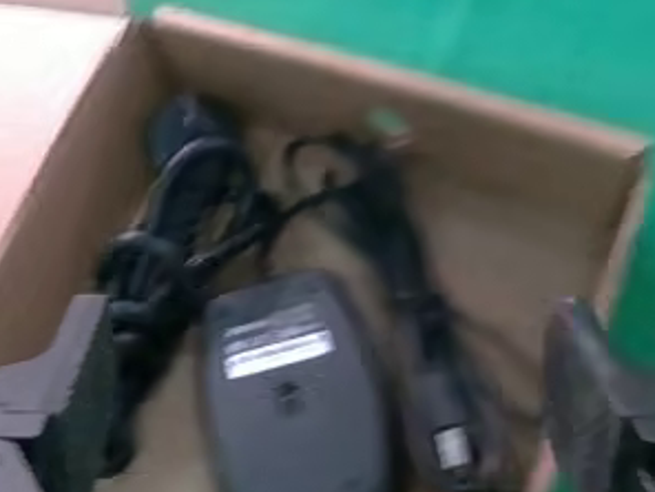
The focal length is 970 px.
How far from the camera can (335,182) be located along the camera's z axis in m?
0.35

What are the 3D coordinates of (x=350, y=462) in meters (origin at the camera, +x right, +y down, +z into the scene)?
(0.007, 0.065, 0.287)

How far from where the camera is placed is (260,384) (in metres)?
0.30

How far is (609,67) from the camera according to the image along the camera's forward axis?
0.36 meters

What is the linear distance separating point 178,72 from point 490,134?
4.69 inches

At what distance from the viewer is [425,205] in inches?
13.48

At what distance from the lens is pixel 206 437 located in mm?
299

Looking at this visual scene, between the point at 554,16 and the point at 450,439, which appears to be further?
the point at 554,16

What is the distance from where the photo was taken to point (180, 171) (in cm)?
34.1

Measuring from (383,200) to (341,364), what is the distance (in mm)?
65

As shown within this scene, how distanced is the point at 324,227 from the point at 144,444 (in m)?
0.10

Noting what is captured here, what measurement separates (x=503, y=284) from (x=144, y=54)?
15.2 centimetres

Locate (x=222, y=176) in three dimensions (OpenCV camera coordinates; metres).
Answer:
(-0.038, -0.025, 0.346)

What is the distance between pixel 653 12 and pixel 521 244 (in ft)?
0.35

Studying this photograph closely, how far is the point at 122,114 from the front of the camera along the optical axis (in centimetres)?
35.1

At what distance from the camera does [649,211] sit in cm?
33.5

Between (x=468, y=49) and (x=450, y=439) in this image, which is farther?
(x=468, y=49)

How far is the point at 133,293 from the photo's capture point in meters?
0.33

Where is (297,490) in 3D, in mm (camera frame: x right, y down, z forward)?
(-9, 73, 285)

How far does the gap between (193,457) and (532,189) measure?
0.14 m
